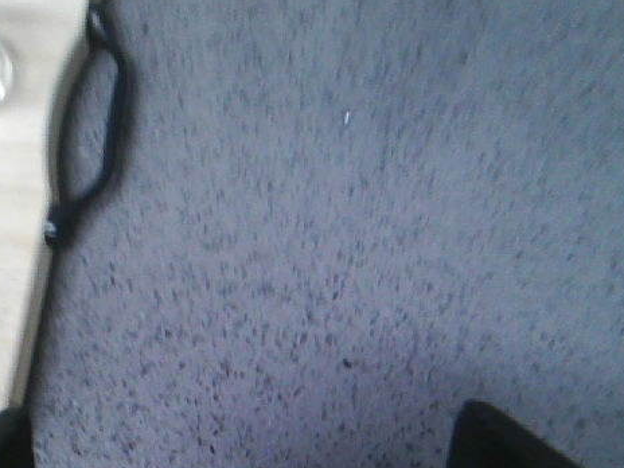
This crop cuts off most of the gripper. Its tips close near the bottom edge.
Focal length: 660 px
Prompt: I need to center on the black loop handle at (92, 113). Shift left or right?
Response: Left

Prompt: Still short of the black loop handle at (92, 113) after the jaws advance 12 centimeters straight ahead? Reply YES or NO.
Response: YES

